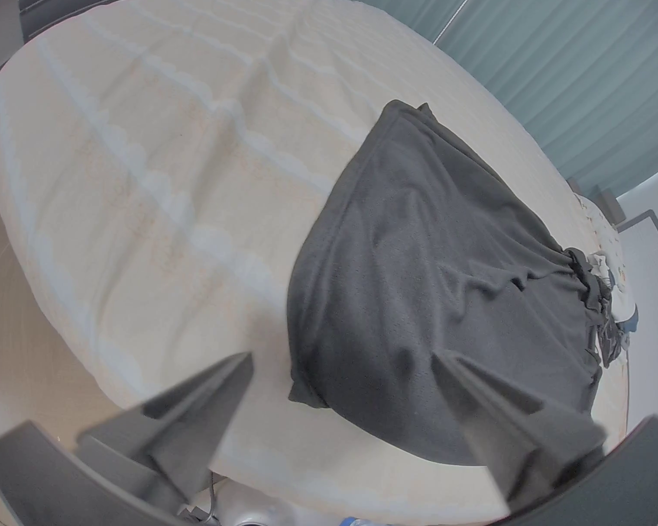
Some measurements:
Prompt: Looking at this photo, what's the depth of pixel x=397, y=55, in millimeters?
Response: 350 millimeters

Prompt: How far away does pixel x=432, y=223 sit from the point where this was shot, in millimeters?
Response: 169 millimeters

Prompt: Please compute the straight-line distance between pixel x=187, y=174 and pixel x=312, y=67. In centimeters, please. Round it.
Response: 20 centimeters

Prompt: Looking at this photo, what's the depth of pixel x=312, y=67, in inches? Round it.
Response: 8 inches

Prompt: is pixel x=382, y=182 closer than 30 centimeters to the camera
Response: Yes

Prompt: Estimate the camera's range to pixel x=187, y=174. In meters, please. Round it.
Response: 0.11 meters

